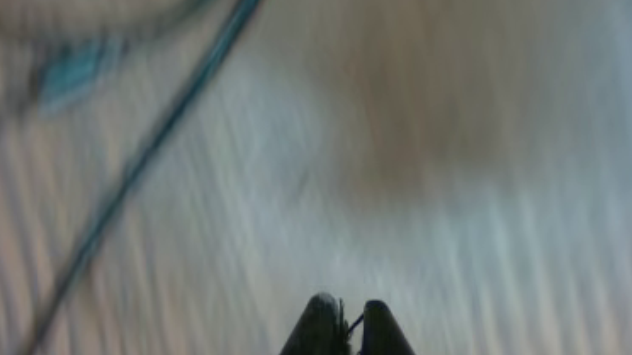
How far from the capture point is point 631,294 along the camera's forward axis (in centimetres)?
16.7

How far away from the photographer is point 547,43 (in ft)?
0.491

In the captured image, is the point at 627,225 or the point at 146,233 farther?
the point at 146,233

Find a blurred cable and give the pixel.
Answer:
(204,73)

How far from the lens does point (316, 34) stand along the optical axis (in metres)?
0.159

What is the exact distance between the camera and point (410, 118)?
0.531 ft

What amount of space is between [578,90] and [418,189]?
0.180 ft

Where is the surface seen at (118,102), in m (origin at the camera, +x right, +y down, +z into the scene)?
(-0.061, -0.023, 0.174)

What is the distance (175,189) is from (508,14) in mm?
114

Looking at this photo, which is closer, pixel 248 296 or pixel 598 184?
pixel 598 184

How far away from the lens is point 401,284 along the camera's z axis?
17.7cm

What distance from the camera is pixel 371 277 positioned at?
17.8 centimetres

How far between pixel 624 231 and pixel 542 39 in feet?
0.210

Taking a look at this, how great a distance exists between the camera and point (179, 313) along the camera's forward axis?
0.192 metres

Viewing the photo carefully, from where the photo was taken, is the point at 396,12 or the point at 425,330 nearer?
the point at 396,12

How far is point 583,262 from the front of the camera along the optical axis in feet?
0.546

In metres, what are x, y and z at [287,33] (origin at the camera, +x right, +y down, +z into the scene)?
(-0.008, -0.043, 0.160)

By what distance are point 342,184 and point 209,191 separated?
0.042 meters
